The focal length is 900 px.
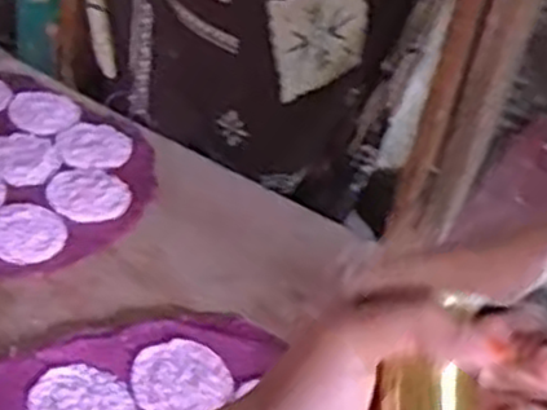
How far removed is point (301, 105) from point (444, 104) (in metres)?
0.136

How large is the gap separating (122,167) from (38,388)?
1.076 ft

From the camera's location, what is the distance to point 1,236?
2.740 feet

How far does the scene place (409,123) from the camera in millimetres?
929

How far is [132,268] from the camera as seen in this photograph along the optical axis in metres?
0.843

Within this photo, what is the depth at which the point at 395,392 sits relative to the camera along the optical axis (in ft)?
1.074

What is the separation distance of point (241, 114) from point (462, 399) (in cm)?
69.5

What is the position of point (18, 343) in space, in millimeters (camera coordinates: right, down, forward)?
(-211, 116, 729)

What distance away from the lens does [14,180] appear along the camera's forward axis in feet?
2.963

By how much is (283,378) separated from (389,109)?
23.46 inches

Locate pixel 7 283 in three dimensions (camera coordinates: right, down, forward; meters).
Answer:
(-0.243, 0.073, 0.801)

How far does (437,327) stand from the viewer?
1.029ft

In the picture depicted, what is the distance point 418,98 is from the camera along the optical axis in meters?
0.910

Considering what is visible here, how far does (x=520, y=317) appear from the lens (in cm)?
34.2

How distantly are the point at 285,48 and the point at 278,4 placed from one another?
0.152 feet

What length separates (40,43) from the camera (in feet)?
3.947

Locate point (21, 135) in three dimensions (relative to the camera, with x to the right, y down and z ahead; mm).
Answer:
(-276, -77, 961)

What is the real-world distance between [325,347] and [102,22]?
75.5cm
